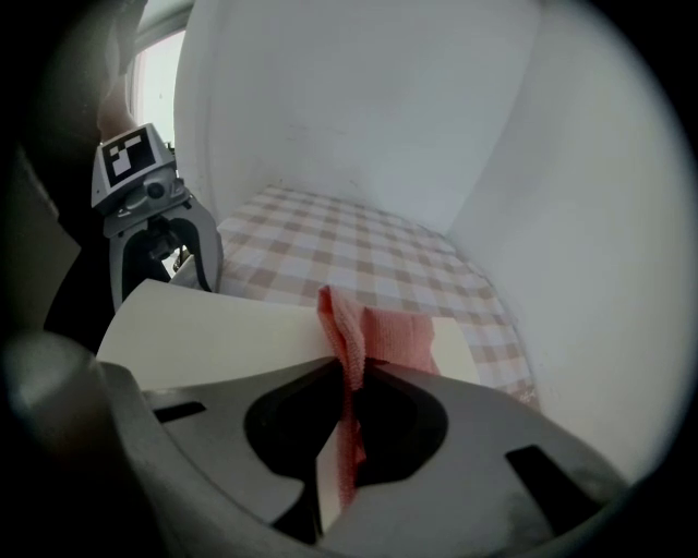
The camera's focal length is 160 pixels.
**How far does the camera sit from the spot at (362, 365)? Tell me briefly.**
The spot at (362, 365) appears at a camera distance of 9 cm.

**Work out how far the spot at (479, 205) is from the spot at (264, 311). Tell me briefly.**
The distance of the spot at (479, 205) from the spot at (264, 311) is about 63 cm.

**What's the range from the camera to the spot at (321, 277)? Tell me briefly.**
In this image, the depth of the spot at (321, 277) is roughly 24 cm.

